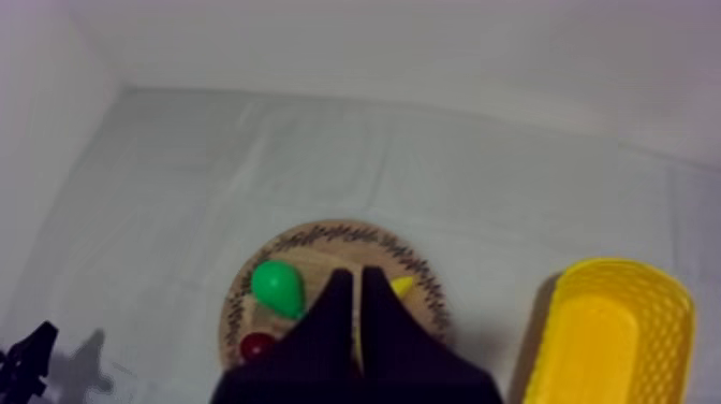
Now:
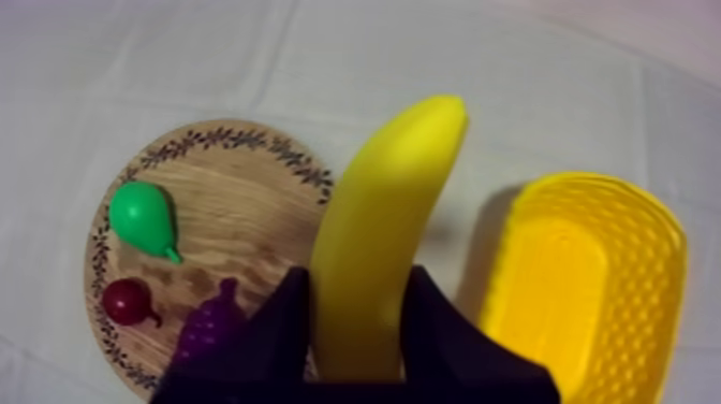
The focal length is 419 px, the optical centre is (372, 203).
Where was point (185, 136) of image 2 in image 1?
[312, 230]
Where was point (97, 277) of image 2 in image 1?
[231, 331]
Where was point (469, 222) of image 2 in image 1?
[529, 300]
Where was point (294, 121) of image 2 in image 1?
[398, 223]
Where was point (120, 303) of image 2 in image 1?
[256, 350]
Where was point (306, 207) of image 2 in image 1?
[407, 287]
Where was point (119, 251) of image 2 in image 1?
[253, 312]
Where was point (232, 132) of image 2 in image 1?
[350, 229]
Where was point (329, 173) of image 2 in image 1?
[426, 262]
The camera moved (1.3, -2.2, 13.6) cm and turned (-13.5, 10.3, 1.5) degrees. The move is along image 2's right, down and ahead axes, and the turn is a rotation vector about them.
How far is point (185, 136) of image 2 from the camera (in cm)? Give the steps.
In image 1: (312, 230)
Lens distortion: too large to triangulate
Depth ≈ 40.3 cm
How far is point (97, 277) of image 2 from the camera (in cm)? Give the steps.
In image 1: (231, 331)
Lens distortion: too large to triangulate
Depth ≈ 37.4 cm
